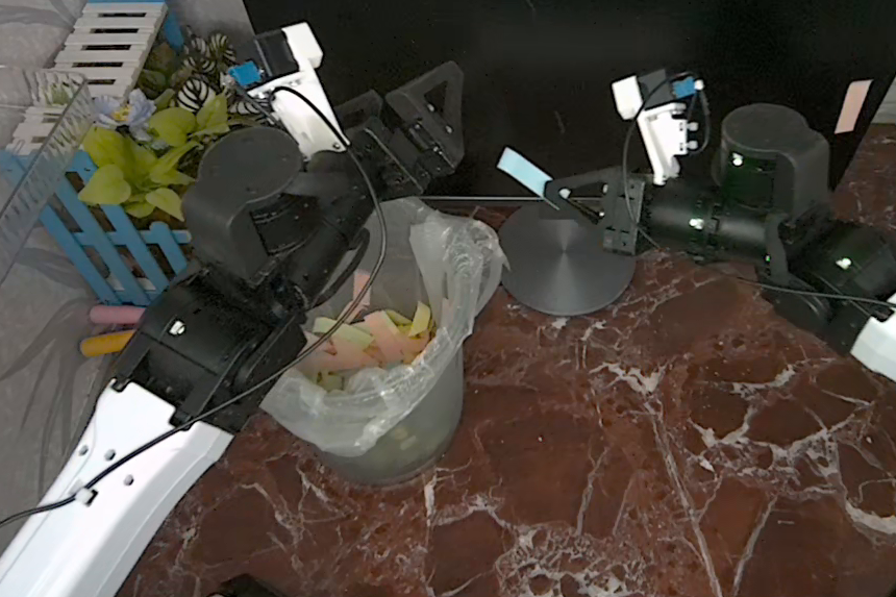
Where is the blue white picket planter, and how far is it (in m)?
(107, 48), 0.957 m
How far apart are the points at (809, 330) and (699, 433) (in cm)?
42.9
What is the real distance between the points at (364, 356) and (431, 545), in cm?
21.8
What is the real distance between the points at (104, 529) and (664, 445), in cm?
64.2
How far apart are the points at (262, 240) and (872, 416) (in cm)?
79.1
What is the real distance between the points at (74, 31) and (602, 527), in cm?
87.0
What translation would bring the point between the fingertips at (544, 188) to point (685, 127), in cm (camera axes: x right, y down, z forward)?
11.2, -4.9, -4.6
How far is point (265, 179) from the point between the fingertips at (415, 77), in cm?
20.7
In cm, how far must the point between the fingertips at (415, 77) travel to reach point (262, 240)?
21.4
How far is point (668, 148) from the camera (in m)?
0.617
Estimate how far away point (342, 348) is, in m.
0.900
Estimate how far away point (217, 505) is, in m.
0.859
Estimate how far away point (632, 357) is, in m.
0.975
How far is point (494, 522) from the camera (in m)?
0.843
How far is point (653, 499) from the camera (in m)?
0.862
